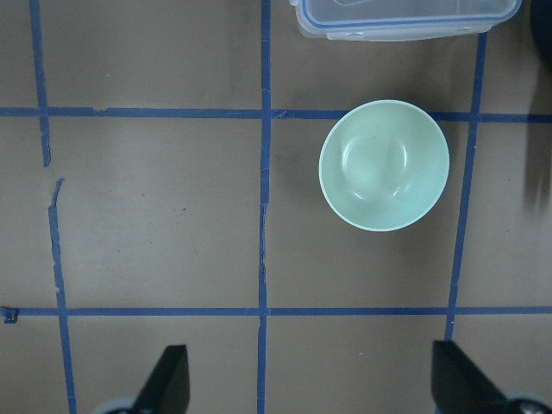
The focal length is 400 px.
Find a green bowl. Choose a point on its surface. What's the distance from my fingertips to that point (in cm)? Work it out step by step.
Where the fingertips would meet: at (307, 351), depth ≈ 16.0 cm
Green bowl: at (384, 155), depth ≈ 46.2 cm
Forward = object depth − fingertip depth = 46.2 − 16.0 = 30.2 cm
Right of the fingertips ≈ 11.1 cm
Down from the fingertips ≈ -11.7 cm
Total distance = √(forward² + right² + down²) = √(30.2² + 11.1² + (-11.7)²) = 34.2 cm
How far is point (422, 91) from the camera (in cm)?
45.4
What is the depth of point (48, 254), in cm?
47.9
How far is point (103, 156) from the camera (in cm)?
45.7
